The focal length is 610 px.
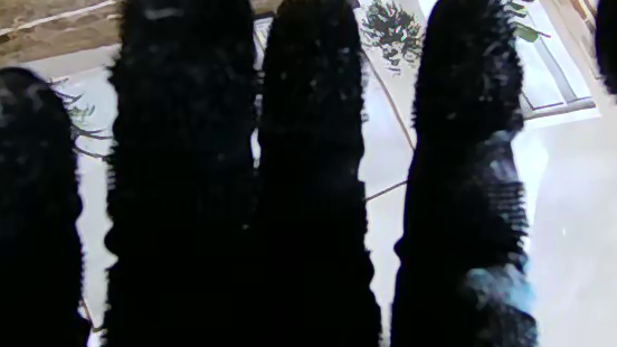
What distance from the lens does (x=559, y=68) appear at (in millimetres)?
775

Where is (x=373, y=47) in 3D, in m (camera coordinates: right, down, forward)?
(0.067, -0.132, 0.632)

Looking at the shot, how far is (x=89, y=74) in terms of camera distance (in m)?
0.474

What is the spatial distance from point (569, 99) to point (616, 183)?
11.3 cm

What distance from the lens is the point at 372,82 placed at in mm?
616

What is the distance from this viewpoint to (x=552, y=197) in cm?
70.3

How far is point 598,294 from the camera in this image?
0.686 meters

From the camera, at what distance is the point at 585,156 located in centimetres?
74.8

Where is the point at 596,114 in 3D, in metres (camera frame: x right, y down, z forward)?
(0.357, -0.076, 0.781)

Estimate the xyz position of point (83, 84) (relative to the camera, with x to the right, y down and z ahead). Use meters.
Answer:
(-0.179, -0.071, 0.470)

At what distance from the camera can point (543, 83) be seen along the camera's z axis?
0.756 metres

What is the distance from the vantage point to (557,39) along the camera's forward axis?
0.789 metres

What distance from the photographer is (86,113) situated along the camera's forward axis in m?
0.466
